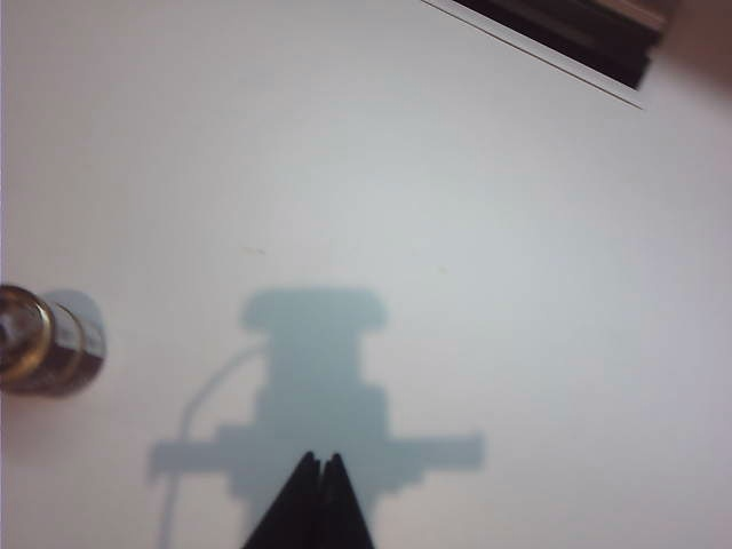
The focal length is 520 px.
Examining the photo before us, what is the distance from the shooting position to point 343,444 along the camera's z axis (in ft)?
1.057

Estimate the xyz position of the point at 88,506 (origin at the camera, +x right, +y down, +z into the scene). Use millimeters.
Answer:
(-165, 136, 304)

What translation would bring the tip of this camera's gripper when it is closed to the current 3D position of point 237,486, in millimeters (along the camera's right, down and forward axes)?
(-72, 90, 216)

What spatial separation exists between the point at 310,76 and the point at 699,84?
1.026 ft

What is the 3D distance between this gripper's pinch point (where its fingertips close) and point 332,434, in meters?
0.237

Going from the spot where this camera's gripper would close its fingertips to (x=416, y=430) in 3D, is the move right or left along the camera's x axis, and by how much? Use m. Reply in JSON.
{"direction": "right", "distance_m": 0.037}

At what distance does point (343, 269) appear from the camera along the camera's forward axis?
1.168 feet

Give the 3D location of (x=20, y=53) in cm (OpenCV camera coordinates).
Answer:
(-26.6, -16.6, 39.1)

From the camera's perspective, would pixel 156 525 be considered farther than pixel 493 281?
No

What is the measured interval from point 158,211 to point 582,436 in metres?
0.319

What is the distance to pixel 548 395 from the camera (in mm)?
339

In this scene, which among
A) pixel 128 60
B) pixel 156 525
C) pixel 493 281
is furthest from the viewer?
pixel 128 60

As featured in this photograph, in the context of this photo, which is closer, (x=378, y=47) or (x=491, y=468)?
(x=491, y=468)

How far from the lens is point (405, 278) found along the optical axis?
0.357 metres

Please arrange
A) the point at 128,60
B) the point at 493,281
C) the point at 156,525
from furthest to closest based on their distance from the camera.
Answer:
the point at 128,60
the point at 493,281
the point at 156,525

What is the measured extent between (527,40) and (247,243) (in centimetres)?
27.8

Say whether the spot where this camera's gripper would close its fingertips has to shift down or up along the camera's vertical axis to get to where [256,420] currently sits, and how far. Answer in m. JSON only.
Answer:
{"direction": "down", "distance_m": 0.054}

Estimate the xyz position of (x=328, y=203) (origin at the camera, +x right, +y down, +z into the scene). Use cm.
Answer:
(-3.1, -5.0, 37.0)

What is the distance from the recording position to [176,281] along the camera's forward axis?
346mm

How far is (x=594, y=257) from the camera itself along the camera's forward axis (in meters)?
0.370

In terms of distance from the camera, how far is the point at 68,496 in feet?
1.000

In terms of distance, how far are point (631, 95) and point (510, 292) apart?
0.197m

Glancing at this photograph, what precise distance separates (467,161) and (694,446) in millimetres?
243

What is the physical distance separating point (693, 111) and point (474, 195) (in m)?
0.196

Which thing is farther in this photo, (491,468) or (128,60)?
(128,60)

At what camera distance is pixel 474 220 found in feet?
1.223

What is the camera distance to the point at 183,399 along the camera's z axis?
32.4 cm
